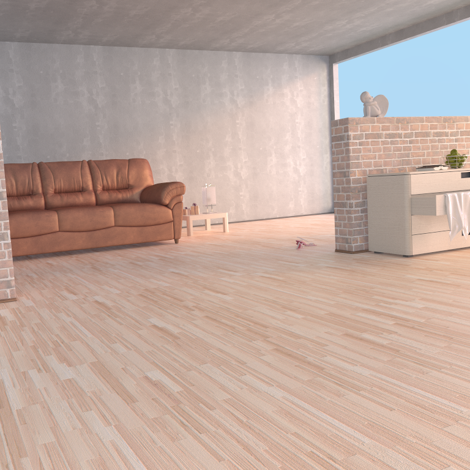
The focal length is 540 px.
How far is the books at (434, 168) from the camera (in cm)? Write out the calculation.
Edges: (416, 168), (448, 167)
Physical size ~ 24.2 cm
Size in pixels = sqrt((448 - 416)**2 + (168 - 167)**2) = 32 px
Depth = focal length * physical size / size in pixels = 540 * 24.2 / 32 = 408.4 cm
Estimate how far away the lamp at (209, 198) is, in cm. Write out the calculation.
Edges: (210, 185), (211, 212)
Physical size ~ 33.4 cm
Size in pixels = sqrt((211 - 210)**2 + (212 - 185)**2) = 27 px
Depth = focal length * physical size / size in pixels = 540 * 33.4 / 27 = 668.0 cm
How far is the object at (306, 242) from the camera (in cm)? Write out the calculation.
Edges: (296, 244), (316, 244)
Physical size ~ 17.5 cm
Size in pixels = 316 - 296 = 20 px
Depth = focal length * physical size / size in pixels = 540 * 17.5 / 20 = 472.5 cm
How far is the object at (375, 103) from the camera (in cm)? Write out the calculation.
Edges: (360, 100), (388, 101)
Physical size ~ 22.0 cm
Size in pixels = sqrt((388 - 360)**2 + (101 - 100)**2) = 28 px
Depth = focal length * physical size / size in pixels = 540 * 22.0 / 28 = 424.3 cm
